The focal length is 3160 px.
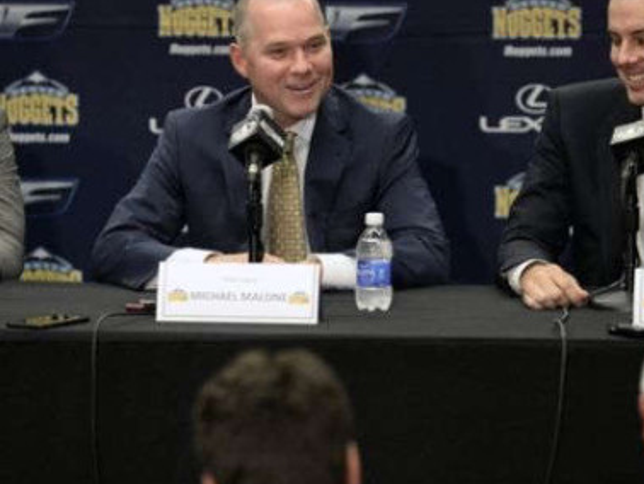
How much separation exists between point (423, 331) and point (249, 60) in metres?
2.41

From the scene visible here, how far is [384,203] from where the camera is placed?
28.6ft

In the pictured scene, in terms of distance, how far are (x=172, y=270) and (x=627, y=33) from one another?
213cm

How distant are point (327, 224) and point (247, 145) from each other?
1.84 metres

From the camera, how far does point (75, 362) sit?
6.55 meters

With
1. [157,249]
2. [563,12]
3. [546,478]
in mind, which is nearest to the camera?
[546,478]

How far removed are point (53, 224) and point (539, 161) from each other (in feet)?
9.92

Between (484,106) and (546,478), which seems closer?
(546,478)

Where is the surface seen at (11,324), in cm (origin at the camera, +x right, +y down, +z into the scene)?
(-66, 17, 668)

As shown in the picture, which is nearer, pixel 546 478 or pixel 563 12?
pixel 546 478

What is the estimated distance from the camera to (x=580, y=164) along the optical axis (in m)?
8.65

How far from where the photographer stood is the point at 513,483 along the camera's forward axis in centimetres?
643

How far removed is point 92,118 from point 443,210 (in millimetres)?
1293

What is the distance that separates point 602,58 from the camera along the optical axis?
1093cm

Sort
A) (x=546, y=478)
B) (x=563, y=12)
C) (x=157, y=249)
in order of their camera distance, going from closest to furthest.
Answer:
(x=546, y=478) < (x=157, y=249) < (x=563, y=12)

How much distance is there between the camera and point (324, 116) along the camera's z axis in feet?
29.1

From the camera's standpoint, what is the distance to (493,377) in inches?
253

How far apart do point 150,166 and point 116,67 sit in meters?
2.39

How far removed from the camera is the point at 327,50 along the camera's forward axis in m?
8.74

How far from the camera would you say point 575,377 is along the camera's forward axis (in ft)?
21.0

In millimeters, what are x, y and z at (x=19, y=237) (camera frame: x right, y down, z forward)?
(-847, -12, 8856)

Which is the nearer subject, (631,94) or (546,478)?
(546,478)

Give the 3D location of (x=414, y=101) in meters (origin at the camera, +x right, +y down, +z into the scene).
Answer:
(0.32, -0.49, 11.05)
